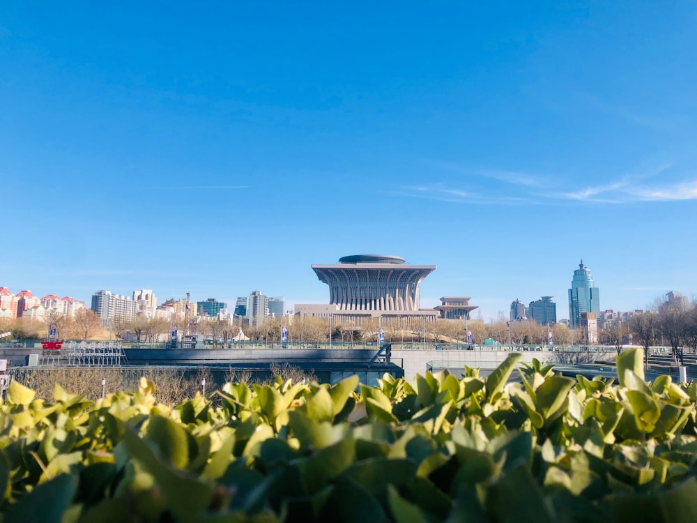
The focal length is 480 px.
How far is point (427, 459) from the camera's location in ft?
3.92

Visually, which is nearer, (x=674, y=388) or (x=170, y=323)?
(x=674, y=388)

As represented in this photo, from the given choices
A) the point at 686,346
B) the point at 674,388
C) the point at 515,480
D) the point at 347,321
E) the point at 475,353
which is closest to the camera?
the point at 515,480

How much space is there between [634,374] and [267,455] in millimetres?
1728

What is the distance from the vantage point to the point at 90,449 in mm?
1782

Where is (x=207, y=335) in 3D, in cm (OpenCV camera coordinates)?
(-1748, 920, 5941)

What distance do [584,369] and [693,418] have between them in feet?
66.5

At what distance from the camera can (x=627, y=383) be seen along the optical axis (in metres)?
2.13

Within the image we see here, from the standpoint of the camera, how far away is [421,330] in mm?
54656

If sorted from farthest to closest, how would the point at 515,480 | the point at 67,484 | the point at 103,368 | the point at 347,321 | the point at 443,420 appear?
the point at 347,321 > the point at 103,368 > the point at 443,420 > the point at 67,484 > the point at 515,480

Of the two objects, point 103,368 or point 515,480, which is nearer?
point 515,480

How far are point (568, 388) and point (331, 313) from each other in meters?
70.6

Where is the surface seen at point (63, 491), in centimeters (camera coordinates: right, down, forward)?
(-62, 50, 104)

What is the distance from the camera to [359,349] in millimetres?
34312

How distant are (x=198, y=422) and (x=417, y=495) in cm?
141

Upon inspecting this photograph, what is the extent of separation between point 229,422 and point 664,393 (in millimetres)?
2145

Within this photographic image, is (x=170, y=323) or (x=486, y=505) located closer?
(x=486, y=505)

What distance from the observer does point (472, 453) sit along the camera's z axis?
115 centimetres

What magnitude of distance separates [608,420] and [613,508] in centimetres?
95

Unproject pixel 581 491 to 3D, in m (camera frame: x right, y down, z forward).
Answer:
(0.59, 0.58, 1.21)

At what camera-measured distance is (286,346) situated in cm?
3594

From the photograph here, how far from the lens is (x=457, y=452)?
122cm

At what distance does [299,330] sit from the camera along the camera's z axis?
52156 millimetres
